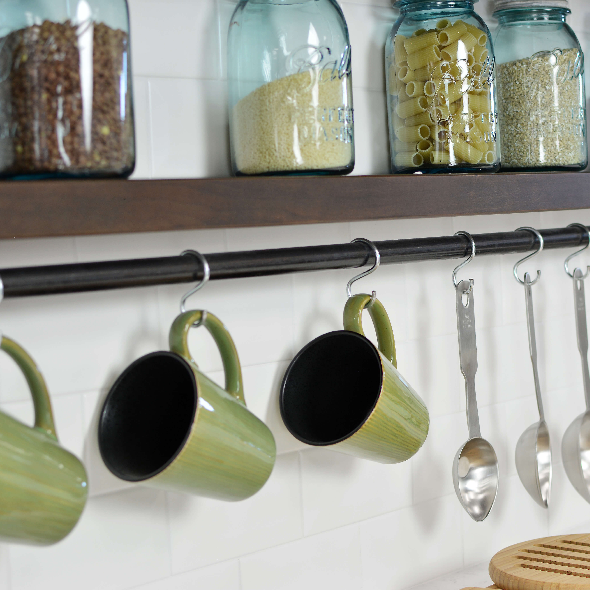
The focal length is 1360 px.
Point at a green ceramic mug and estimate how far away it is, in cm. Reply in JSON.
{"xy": [185, 422], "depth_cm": 98.3}
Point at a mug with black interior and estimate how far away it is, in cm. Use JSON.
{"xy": [353, 391], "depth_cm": 106.4}
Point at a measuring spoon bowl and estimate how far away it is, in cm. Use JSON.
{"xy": [588, 457], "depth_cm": 126.1}
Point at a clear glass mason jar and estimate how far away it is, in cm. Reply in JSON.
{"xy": [440, 78], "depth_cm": 107.2}
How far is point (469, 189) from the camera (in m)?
1.05
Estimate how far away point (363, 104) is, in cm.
113.1
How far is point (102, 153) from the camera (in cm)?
89.4
